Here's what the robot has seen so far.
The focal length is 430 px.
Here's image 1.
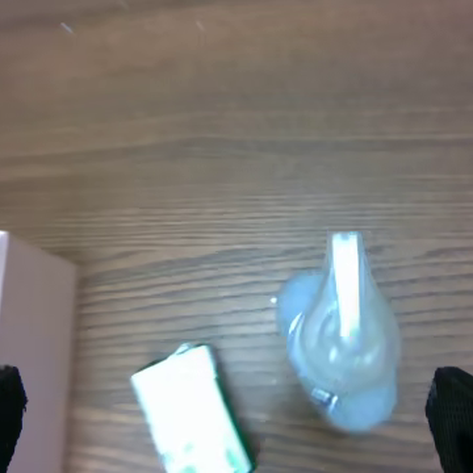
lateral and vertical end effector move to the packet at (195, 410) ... left: 2 centimetres and down: 15 centimetres
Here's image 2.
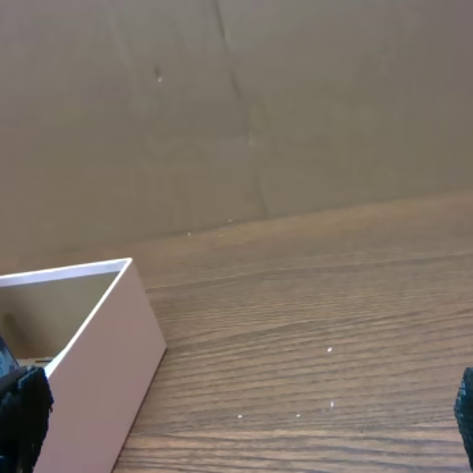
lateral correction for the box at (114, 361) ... left
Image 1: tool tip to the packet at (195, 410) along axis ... 13 centimetres
